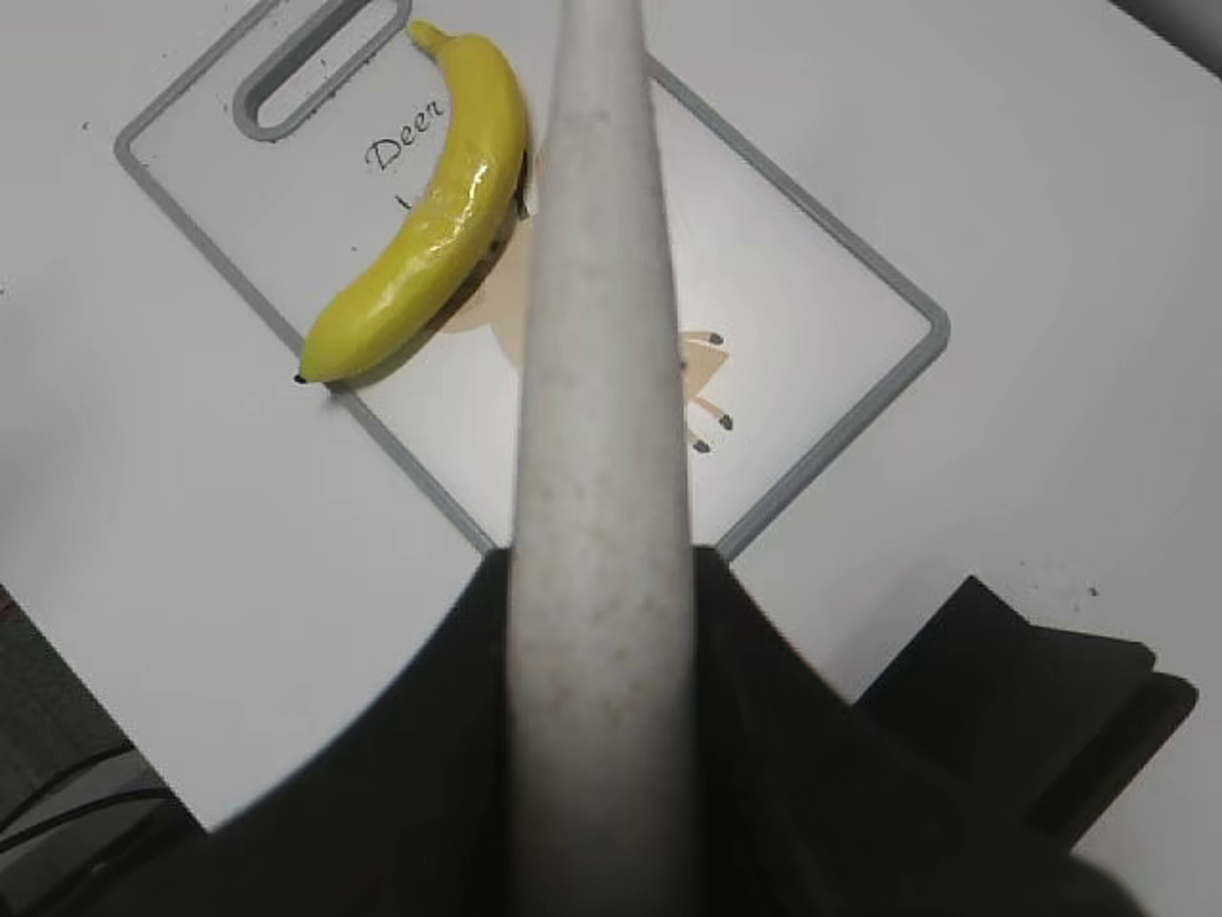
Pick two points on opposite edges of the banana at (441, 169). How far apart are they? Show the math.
Physical size ≈ 16.1 cm
Endpoints: (377, 364), (485, 38)
Size in pixels = sqrt((485 - 377)^2 + (364 - 38)^2) = 343 px
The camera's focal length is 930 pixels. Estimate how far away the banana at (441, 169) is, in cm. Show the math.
Distance = focal length * physical size / size in pixels = 930 * 16.1 / 343 = 43.7 cm
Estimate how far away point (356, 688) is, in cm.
43.1
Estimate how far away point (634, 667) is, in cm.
8.8
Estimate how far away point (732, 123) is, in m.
0.441
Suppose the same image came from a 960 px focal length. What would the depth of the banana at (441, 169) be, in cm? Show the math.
Distance = focal length * physical size / size in pixels = 960 * 16.1 / 343 = 45.1 cm
